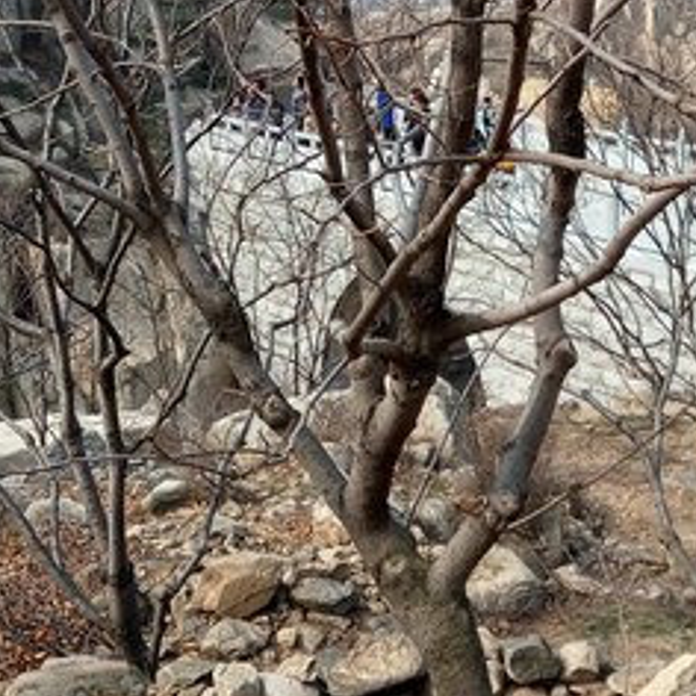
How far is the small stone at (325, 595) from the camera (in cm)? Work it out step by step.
Endpoints: (289, 590), (361, 600)
True size ~ 35.5 cm
Size in pixels = sqrt((361 - 289)**2 + (600 - 590)**2) = 73 px
Focal length ~ 1380 px
Depth = focal length * true size / size in pixels = 1380 * 35.5 / 73 = 671.1 cm
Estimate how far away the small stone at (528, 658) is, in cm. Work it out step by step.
Endpoints: (501, 662), (562, 662)
True size ~ 27.4 cm
Size in pixels = 562 - 501 = 61 px
Depth = focal length * true size / size in pixels = 1380 * 27.4 / 61 = 619.9 cm
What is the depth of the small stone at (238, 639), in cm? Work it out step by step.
Endpoints: (197, 640), (270, 639)
True size ~ 34.3 cm
Size in pixels = sqrt((270 - 197)**2 + (640 - 639)**2) = 73 px
Depth = focal length * true size / size in pixels = 1380 * 34.3 / 73 = 648.4 cm
